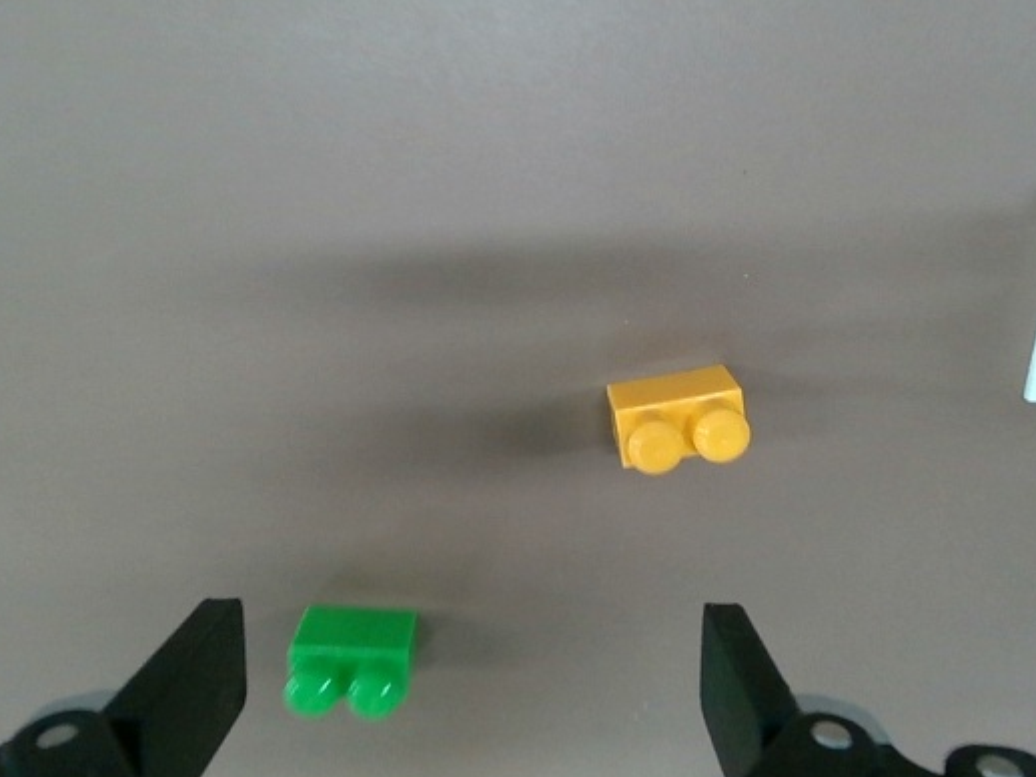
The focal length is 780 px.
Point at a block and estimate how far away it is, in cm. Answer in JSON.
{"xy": [676, 417], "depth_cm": 37.4}
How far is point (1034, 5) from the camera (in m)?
0.362
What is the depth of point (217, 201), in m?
0.379
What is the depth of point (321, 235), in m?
0.385
